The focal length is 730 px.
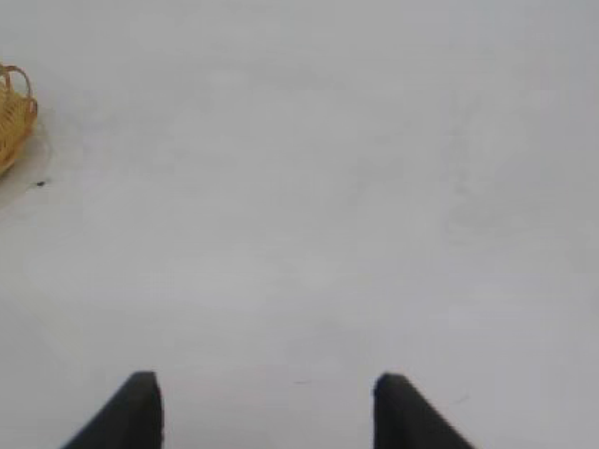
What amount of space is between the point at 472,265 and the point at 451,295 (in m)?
0.03

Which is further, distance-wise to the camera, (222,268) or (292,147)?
(292,147)

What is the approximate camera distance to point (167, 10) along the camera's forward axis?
0.61 metres

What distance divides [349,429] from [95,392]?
0.14 metres

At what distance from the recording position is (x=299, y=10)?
2.031 ft

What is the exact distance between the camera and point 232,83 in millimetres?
551

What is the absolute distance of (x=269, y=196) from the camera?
0.48 meters

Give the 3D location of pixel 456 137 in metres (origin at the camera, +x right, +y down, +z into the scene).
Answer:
(0.110, -0.061, 0.521)

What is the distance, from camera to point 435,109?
1.771 ft

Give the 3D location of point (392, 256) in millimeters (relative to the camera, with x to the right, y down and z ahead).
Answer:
(57, 20, 449)

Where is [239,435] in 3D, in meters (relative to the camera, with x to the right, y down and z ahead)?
(-0.031, 0.108, 0.370)

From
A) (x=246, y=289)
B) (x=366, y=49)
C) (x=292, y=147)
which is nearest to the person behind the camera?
(x=246, y=289)

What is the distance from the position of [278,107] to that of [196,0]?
6.16 inches

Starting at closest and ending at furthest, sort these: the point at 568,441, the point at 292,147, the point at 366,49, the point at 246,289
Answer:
the point at 568,441 < the point at 246,289 < the point at 292,147 < the point at 366,49

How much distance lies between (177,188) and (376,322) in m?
0.16

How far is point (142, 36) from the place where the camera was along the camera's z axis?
0.59 m

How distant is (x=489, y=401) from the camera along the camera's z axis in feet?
1.28

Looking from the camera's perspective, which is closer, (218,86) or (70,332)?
(70,332)

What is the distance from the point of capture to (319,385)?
390 mm

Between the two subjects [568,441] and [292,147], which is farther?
[292,147]

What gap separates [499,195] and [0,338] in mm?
320

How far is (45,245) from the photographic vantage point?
447 mm

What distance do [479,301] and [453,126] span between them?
152 millimetres
